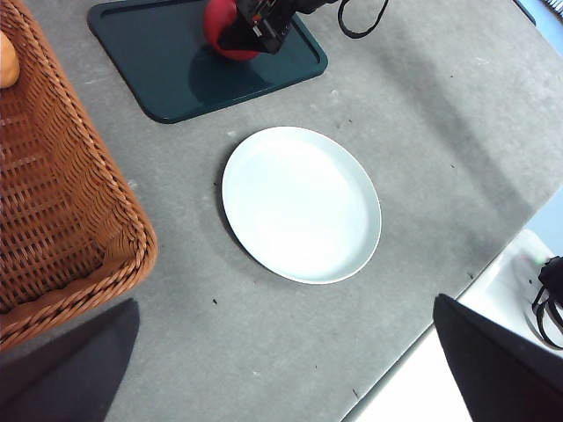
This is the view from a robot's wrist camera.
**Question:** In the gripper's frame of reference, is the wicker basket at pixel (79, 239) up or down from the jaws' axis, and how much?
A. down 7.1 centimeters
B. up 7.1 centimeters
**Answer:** A. down 7.1 centimeters

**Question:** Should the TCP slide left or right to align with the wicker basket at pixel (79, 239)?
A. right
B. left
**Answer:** B. left

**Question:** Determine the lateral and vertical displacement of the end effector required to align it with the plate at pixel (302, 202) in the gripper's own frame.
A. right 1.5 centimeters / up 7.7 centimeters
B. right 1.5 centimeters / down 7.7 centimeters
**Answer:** B. right 1.5 centimeters / down 7.7 centimeters

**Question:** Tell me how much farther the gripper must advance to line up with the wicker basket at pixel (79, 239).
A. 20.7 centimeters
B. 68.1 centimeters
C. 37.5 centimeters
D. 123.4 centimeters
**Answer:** A. 20.7 centimeters

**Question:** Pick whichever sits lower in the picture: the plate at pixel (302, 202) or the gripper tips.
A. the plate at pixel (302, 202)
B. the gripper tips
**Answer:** B. the gripper tips

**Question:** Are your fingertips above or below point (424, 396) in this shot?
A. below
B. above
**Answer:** B. above

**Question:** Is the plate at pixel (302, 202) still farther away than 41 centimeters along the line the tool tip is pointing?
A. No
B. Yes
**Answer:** A. No

